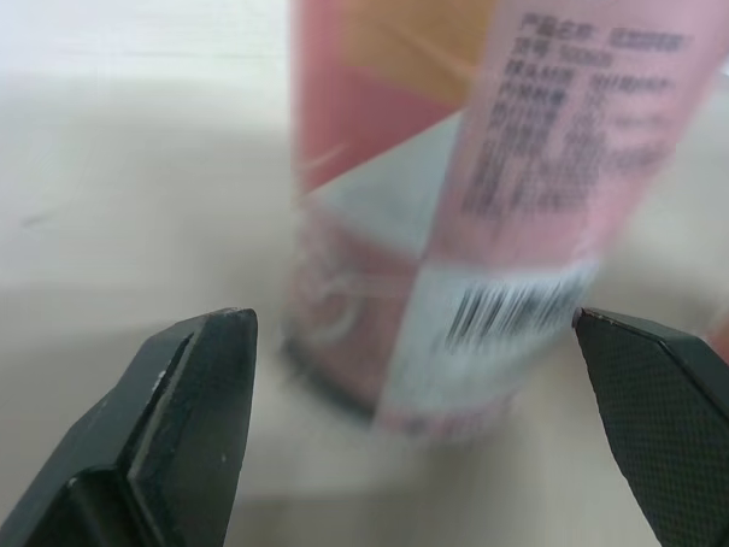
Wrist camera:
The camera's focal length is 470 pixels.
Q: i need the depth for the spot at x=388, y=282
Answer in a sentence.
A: The range from the camera to the spot at x=388, y=282 is 0.077 m.
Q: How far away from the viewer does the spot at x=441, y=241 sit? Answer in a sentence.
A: From the look of it, the spot at x=441, y=241 is 0.069 m from the camera.
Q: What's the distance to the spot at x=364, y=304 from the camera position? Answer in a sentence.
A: Seen from the camera, the spot at x=364, y=304 lies at a depth of 0.083 m.
